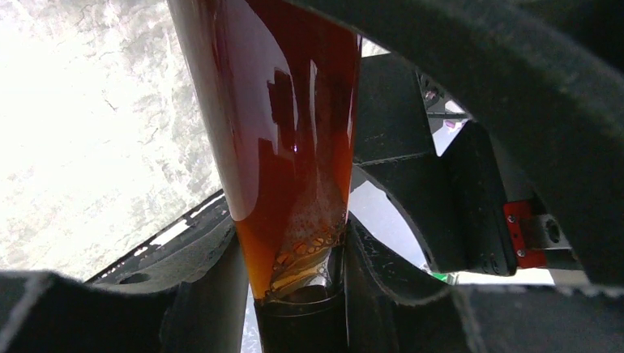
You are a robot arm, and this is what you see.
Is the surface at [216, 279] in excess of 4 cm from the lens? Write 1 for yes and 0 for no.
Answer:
1
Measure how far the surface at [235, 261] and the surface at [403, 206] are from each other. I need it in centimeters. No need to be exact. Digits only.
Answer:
8
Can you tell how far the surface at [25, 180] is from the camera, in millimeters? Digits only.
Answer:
209
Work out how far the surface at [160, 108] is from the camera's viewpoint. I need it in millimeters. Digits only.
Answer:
235
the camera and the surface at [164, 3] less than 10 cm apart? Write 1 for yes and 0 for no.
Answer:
0
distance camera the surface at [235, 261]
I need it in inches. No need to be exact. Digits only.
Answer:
4
